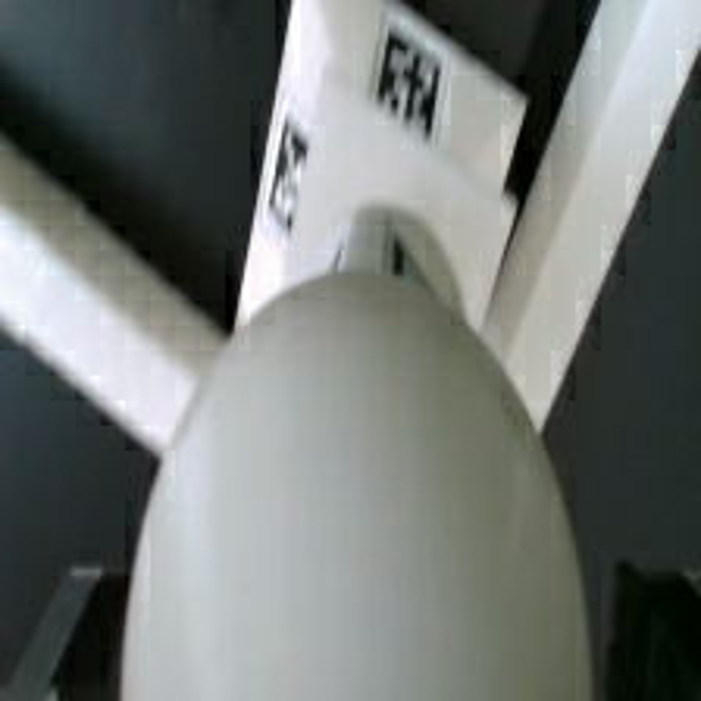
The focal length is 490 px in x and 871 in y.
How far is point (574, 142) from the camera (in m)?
0.178
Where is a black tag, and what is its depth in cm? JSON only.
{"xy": [411, 79], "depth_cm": 16.4}
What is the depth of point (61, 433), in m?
0.209
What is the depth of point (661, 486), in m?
0.226
